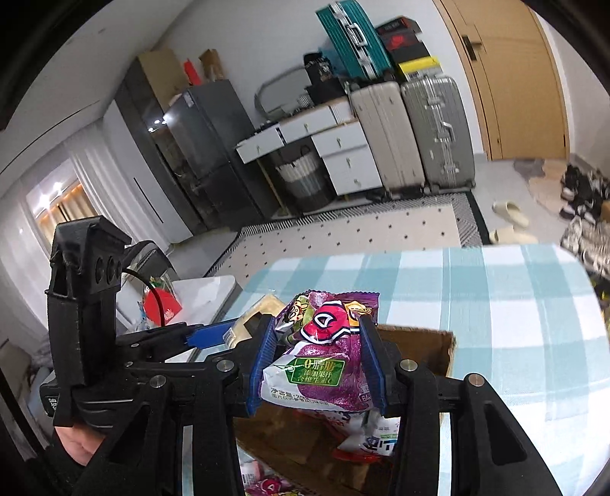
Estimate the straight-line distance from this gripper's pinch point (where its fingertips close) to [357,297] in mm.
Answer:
29

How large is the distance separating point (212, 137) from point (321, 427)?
2.04 metres

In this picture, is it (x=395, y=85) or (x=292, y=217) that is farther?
(x=292, y=217)

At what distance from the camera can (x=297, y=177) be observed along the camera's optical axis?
1.68 m

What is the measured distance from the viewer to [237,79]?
1.59m

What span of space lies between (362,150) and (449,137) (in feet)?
1.88

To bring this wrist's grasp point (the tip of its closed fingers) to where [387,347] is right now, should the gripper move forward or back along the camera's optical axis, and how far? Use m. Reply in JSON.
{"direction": "back", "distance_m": 0.042}

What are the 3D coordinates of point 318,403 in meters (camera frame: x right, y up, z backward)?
(0.001, -0.059, -0.086)

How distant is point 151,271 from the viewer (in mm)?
1427

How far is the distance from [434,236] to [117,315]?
1.49 meters

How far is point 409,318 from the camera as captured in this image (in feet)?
0.99

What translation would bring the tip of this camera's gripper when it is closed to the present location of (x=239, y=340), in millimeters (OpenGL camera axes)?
(-67, -30, -59)

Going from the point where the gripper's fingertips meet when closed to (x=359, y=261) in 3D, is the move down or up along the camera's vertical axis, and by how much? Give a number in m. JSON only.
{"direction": "up", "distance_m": 0.043}

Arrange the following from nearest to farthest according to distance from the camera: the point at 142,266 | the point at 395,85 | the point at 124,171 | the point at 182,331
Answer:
the point at 182,331, the point at 395,85, the point at 142,266, the point at 124,171

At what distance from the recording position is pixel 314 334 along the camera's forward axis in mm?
106

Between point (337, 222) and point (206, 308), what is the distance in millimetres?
1077

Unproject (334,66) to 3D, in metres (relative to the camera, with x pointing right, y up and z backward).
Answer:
(0.120, 1.281, -1.107)

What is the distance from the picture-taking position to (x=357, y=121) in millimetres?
1240

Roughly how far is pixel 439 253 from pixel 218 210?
2.22 m

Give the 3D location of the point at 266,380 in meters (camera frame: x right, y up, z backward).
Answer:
(-0.021, -0.049, -0.089)

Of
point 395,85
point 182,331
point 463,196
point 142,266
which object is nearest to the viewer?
point 182,331

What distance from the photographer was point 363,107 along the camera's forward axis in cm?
115.3

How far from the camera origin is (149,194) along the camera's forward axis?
2.42 m

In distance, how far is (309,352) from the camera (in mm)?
98

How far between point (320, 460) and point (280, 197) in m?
1.99

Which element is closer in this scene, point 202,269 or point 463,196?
point 463,196

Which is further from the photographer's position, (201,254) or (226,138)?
(201,254)
